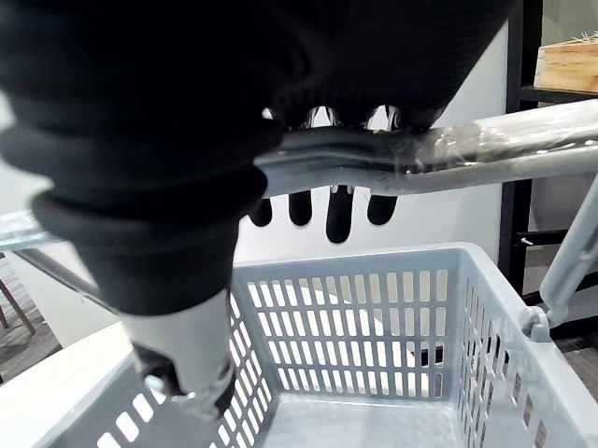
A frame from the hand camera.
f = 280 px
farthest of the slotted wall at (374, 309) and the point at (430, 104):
slotted wall at (374, 309)
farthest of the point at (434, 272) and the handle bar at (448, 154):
point at (434, 272)
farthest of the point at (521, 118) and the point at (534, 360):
point at (534, 360)
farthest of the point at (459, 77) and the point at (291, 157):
point at (291, 157)
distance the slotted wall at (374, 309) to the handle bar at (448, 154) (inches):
9.6
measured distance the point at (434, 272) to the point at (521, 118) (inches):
8.4
